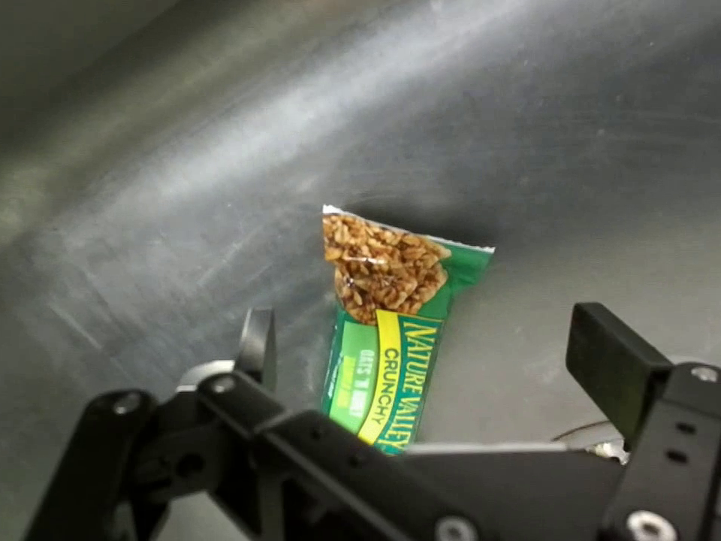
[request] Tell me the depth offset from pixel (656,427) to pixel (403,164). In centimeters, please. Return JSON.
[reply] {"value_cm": 10.6}
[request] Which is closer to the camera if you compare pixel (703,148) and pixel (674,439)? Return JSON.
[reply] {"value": "pixel (674,439)"}
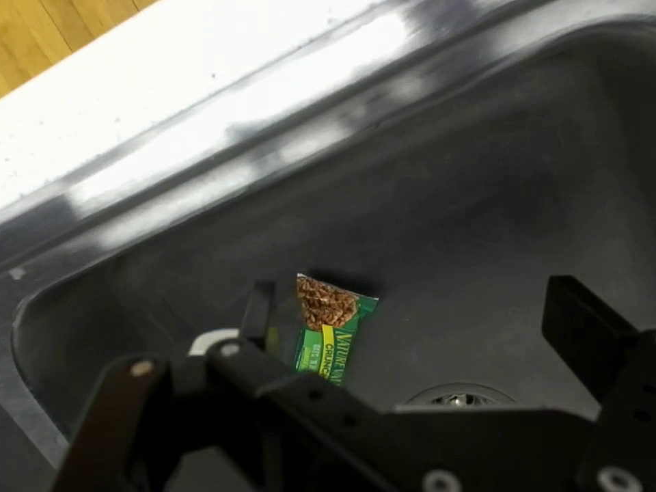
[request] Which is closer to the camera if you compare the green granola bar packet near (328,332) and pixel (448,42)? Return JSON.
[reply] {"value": "pixel (448,42)"}
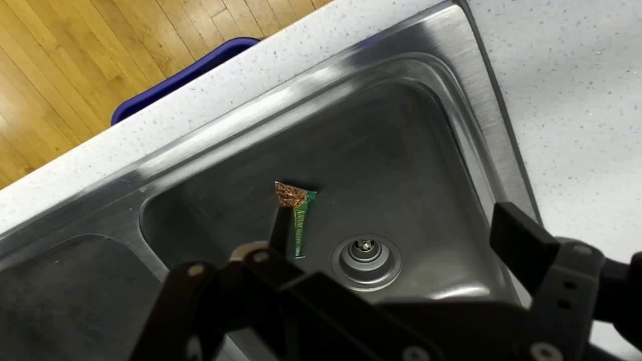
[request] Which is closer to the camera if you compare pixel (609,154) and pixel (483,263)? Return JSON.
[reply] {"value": "pixel (609,154)"}
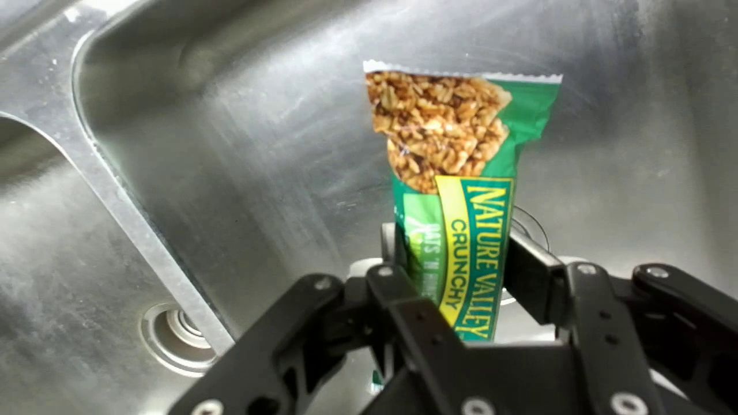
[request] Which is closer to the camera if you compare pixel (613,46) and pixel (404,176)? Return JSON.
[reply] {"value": "pixel (404,176)"}
